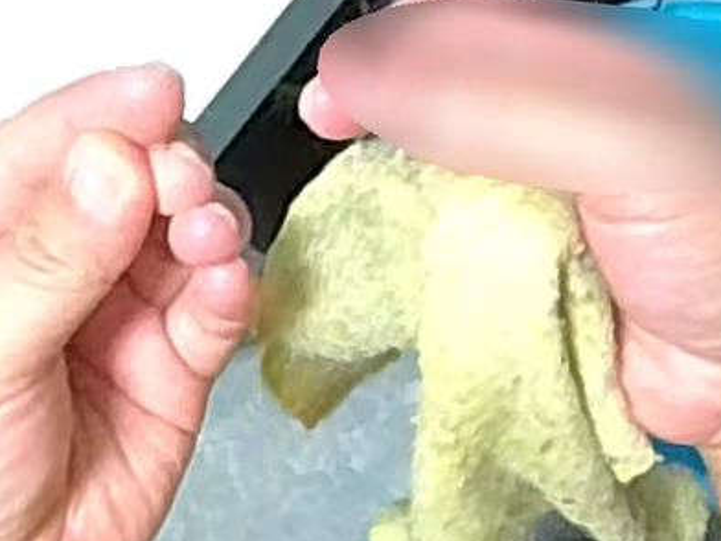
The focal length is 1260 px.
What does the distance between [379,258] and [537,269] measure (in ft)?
0.133

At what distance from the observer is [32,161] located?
0.257 meters

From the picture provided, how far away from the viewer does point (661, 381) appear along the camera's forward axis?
0.862 feet

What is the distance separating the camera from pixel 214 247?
0.249 m

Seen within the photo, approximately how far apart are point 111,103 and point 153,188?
0.057 feet

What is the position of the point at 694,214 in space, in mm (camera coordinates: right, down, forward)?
(63, -11, 234)

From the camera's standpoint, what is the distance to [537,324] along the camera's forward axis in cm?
24.7

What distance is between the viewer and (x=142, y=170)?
0.242m

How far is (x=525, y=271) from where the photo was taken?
0.244 meters

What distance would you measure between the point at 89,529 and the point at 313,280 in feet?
0.238

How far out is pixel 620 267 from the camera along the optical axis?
24.5cm

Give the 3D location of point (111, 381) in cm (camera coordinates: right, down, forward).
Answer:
(-5.5, 2.5, 28.2)

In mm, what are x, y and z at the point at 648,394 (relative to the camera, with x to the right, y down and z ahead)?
(61, 26, 265)

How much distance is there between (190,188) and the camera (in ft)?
0.809

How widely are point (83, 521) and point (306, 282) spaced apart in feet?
0.232

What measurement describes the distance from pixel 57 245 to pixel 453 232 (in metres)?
0.076

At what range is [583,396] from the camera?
0.262 m

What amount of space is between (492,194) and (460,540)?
113 mm
